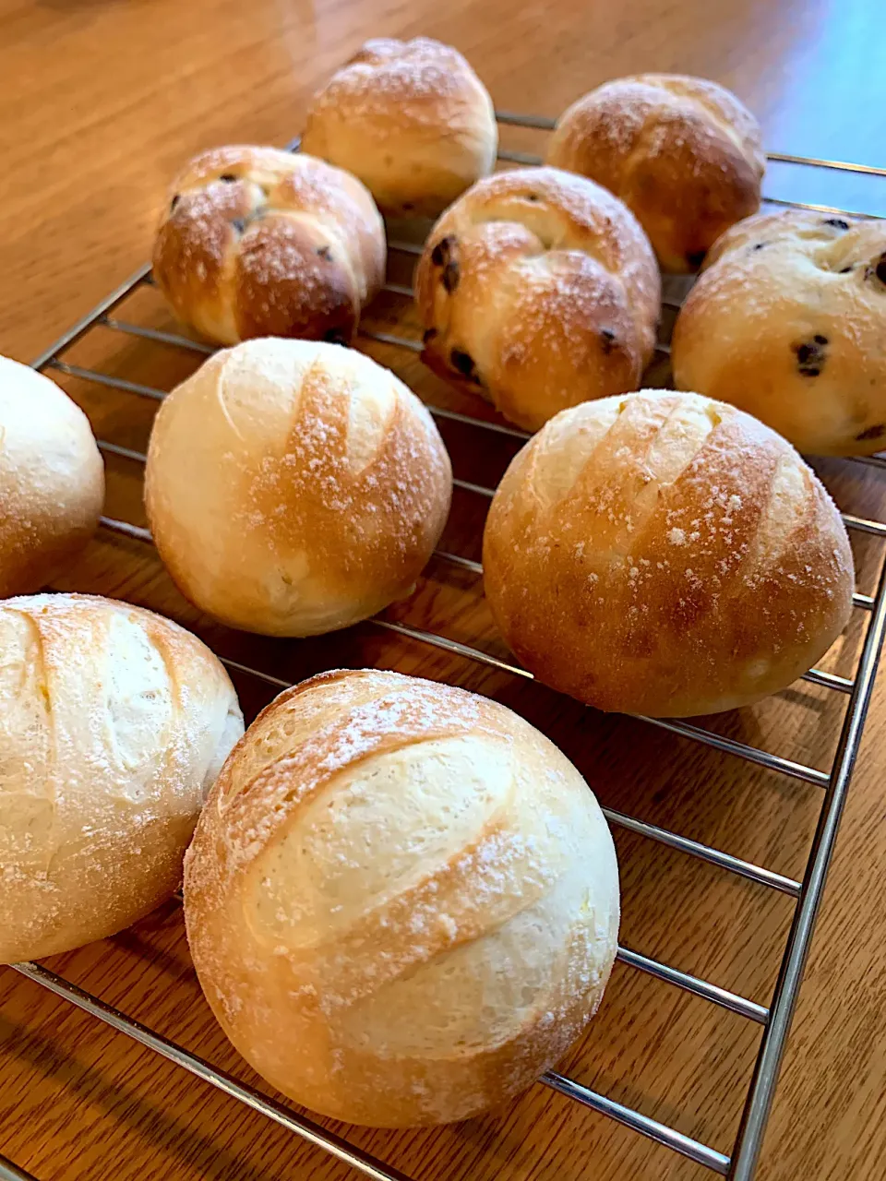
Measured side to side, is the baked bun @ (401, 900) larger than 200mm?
No.
